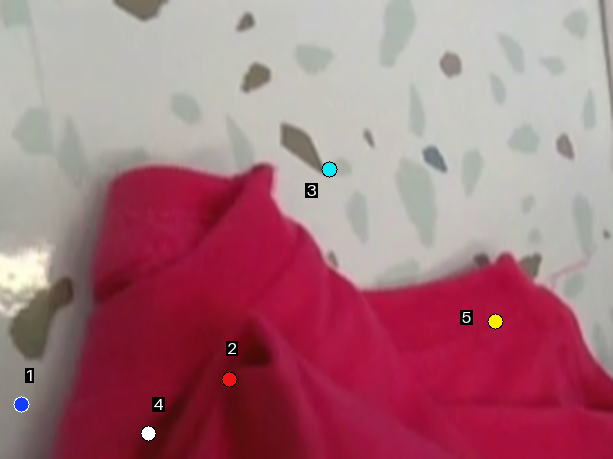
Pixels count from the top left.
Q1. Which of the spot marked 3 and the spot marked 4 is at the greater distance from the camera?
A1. the spot marked 3

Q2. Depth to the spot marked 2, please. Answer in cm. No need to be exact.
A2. 19 cm

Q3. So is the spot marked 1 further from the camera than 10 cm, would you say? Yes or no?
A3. yes

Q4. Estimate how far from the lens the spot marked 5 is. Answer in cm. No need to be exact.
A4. 27 cm

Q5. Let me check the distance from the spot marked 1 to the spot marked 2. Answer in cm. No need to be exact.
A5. 4 cm

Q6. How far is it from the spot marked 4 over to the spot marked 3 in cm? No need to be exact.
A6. 9 cm

